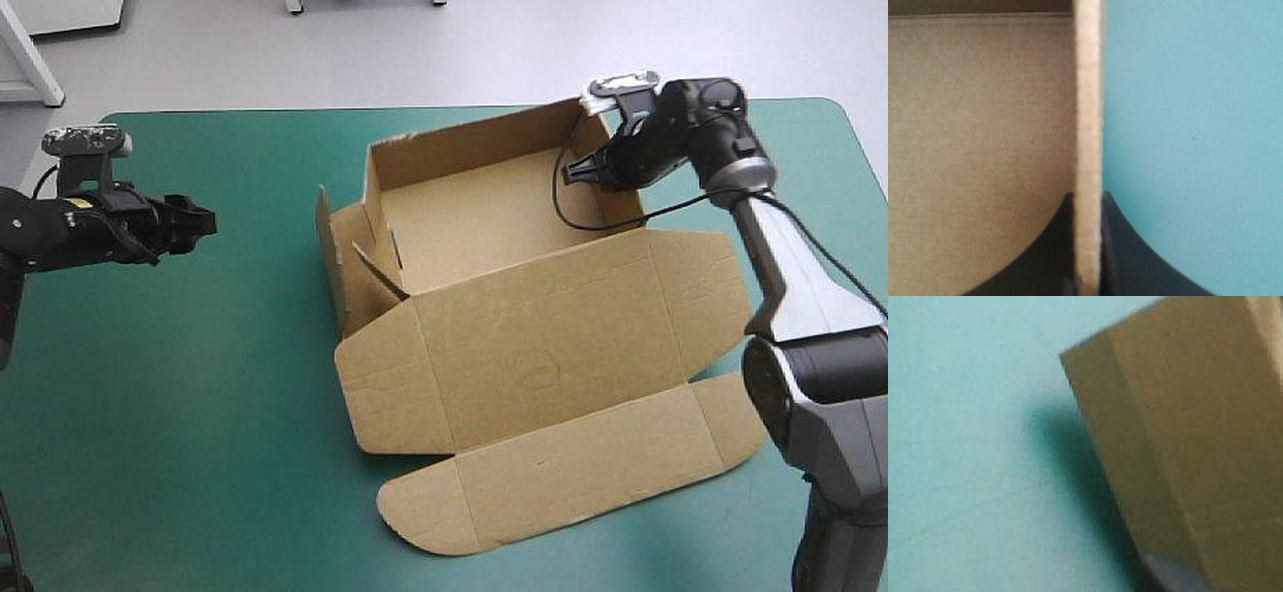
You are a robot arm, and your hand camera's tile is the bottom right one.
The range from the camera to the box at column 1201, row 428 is 29.5 centimetres.
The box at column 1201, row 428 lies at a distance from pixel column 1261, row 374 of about 3.0 centimetres.
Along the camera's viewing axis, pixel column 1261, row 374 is 28.0 centimetres out.
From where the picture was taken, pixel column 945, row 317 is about 38.2 centimetres away.
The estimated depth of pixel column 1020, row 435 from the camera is 37.2 centimetres.
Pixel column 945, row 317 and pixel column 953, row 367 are 2.9 centimetres apart.
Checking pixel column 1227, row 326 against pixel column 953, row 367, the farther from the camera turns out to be pixel column 953, row 367.
